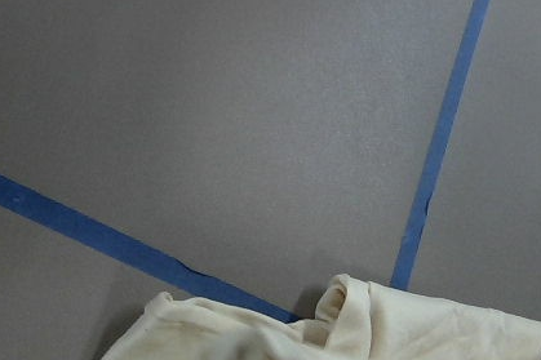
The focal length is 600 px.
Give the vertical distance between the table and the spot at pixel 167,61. Approx. 0 mm
